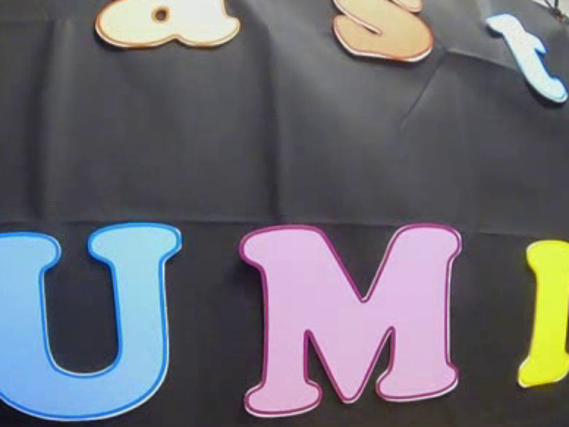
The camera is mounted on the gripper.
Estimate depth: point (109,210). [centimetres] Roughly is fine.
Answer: 63 cm from the camera.
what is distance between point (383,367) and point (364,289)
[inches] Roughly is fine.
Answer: About 6 in apart.
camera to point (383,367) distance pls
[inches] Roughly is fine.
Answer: About 27 in.
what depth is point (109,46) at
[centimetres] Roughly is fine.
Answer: Around 69 cm.
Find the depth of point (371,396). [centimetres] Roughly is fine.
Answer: It's 68 cm away.
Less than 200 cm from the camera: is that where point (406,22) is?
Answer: Yes
